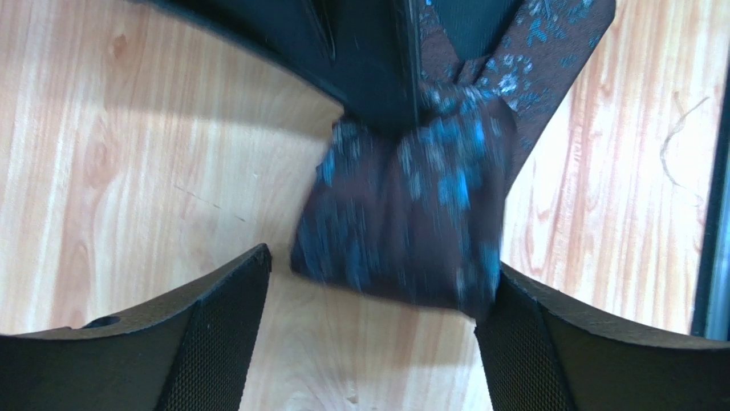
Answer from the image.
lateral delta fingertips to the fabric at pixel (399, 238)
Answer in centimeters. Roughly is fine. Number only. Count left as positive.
-1
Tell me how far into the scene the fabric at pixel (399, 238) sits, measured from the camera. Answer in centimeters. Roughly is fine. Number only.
11
